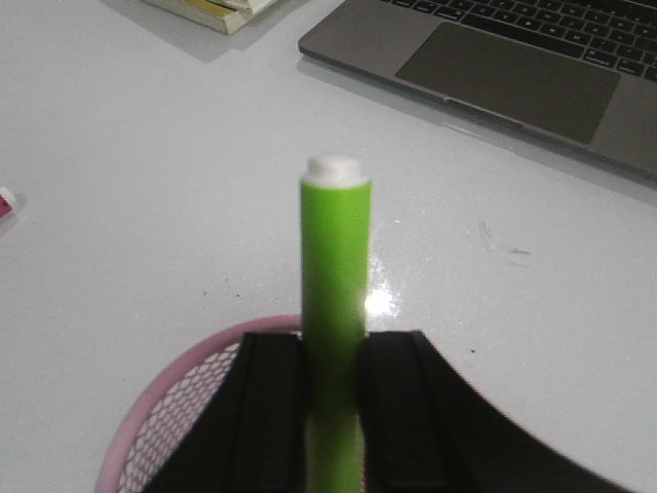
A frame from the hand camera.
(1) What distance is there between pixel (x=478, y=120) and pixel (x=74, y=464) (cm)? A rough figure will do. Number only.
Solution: 30
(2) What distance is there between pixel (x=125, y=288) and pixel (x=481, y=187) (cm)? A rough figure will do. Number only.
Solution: 21
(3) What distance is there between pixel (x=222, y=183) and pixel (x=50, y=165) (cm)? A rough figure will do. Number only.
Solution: 11
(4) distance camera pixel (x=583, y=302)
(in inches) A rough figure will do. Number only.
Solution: 10
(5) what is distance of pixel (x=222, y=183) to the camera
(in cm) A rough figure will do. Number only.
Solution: 31
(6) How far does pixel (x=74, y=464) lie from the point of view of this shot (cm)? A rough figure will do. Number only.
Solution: 22
